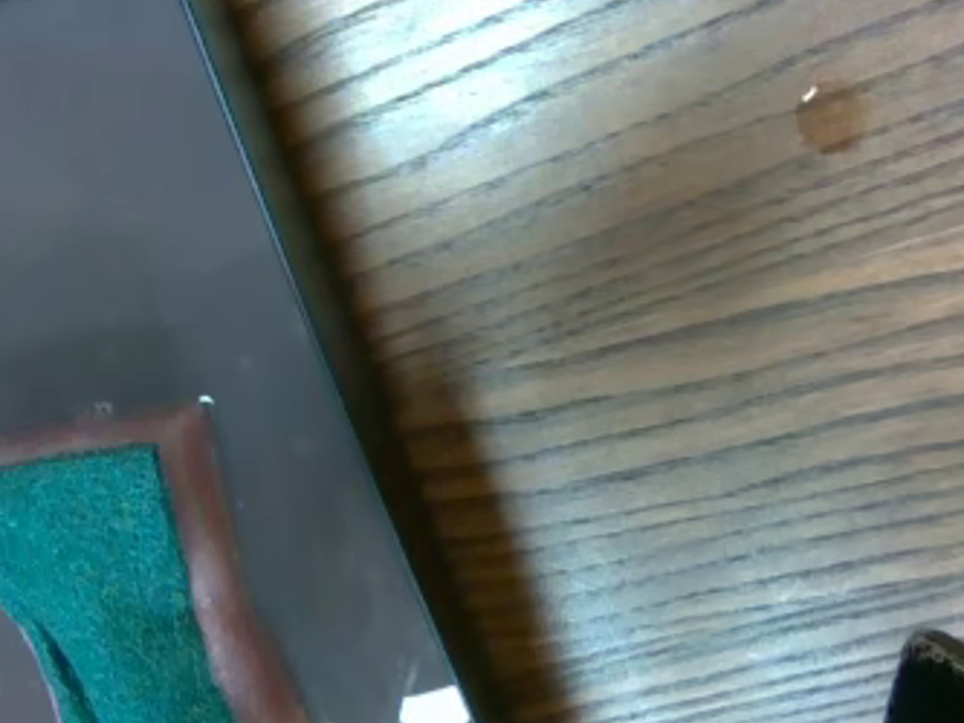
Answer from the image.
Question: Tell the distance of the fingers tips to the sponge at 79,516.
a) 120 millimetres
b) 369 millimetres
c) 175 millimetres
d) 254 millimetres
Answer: a

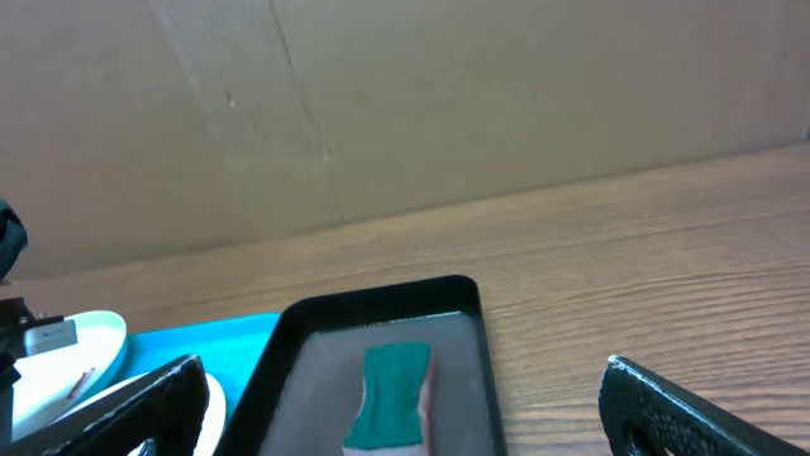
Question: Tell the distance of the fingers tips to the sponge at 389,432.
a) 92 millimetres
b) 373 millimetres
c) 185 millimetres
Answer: c

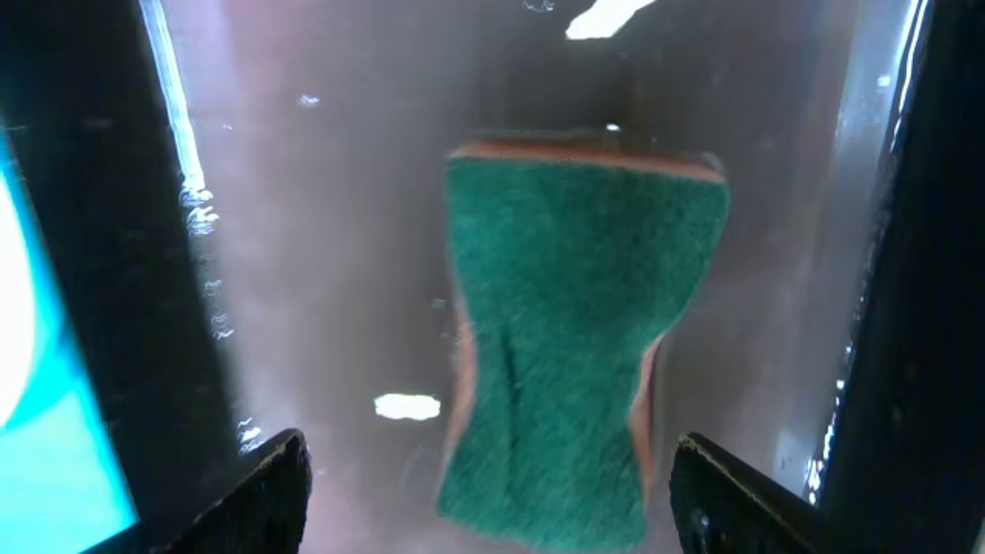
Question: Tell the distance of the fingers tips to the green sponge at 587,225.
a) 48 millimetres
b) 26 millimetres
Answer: a

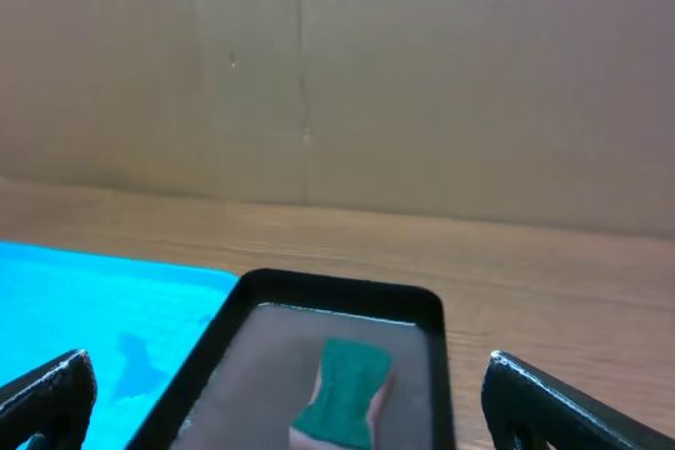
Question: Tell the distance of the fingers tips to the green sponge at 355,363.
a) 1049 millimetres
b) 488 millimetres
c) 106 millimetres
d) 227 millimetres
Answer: d

